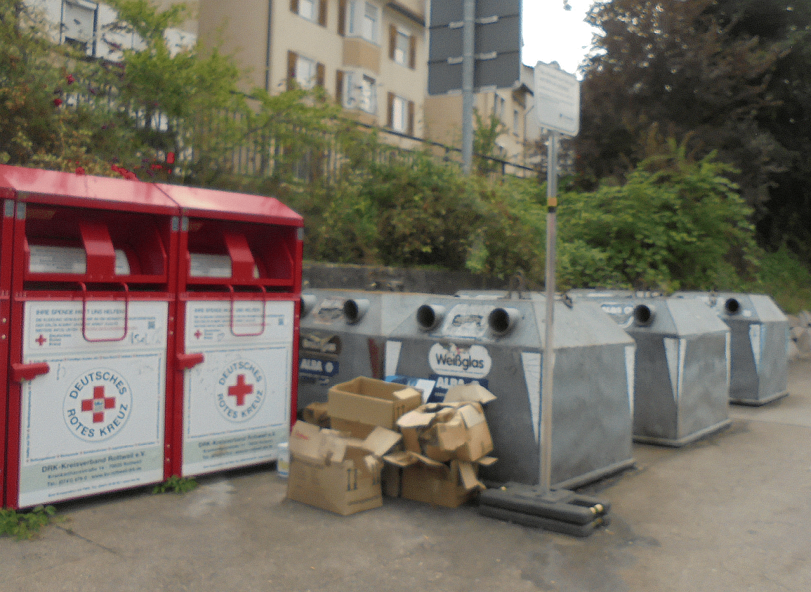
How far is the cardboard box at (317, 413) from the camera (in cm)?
505.5
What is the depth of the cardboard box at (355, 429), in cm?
439.1
